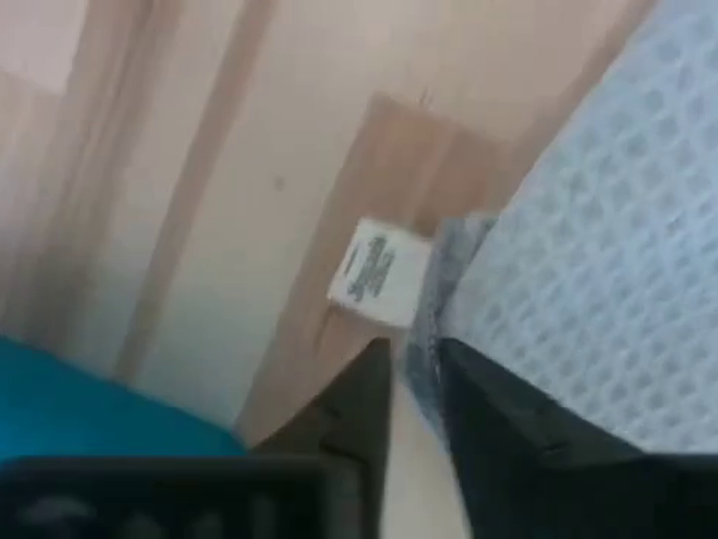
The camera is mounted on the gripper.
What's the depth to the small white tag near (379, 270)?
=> 13.5 cm
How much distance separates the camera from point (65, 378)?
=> 14.9 cm
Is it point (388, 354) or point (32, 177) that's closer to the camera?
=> point (388, 354)
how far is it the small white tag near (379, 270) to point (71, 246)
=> 9.6 cm
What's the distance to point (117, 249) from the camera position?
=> 14.8 cm
